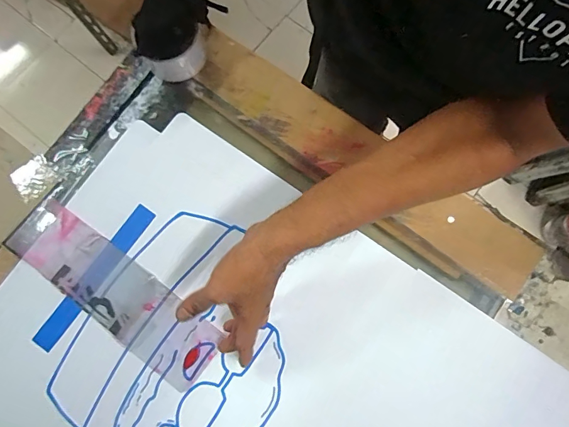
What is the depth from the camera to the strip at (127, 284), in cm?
48.2
